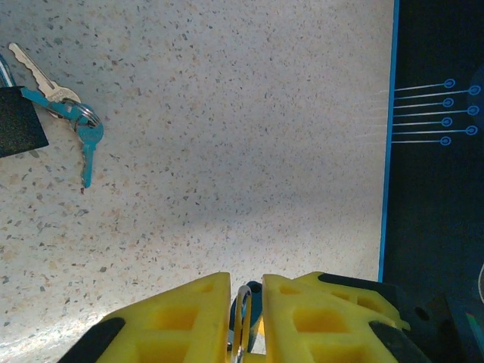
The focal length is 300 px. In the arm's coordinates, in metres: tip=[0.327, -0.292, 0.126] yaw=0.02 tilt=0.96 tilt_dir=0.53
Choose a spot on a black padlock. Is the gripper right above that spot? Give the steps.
Black padlock: pixel (17, 121)
Where the gripper would land: (90, 234)
Gap right in the image ≈ -0.035 m
Gap up in the image ≈ 0.059 m
Image right, in the arm's axes = (cos(yaw), sin(yaw)) = (cos(0.02), sin(0.02)) = (1.000, 0.020)
Image up, in the arm's axes = (-sin(yaw), cos(yaw)) = (-0.020, 1.000)
Move = gap right × image right + gap up × image up = -0.035 × (1.000, 0.020) + 0.059 × (-0.020, 1.000) = (-0.036, 0.058) m
New position = tip + move = (0.327, -0.292) + (-0.036, 0.058) = (0.291, -0.234) m
Length of the move = √((-0.036)² + 0.058²) = 0.068 m
Lined up (within 0.02 m)? 0.068 ≥ 0.02, so no
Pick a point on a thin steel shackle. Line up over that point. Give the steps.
Thin steel shackle: pixel (242, 314)
Where the gripper would land: (90, 234)
Gap right in the image ≈ 0.018 m
Gap up in the image ≈ -0.021 m
Image right, in the arm's axes = (cos(yaw), sin(yaw)) = (cos(0.02), sin(0.02)) = (1.000, 0.020)
Image up, in the arm's axes = (-sin(yaw), cos(yaw)) = (-0.020, 1.000)
Move = gap right × image right + gap up × image up = 0.018 × (1.000, 0.020) + (-0.021) × (-0.020, 1.000) = (0.018, -0.021) m
New position = tip + move = (0.327, -0.292) + (0.018, -0.021) = (0.345, -0.313) m
Length of the move = √(0.018² + (-0.021)²) = 0.028 m
Lined up before the move (within 0.02 m)? 0.028 ≥ 0.02, so no
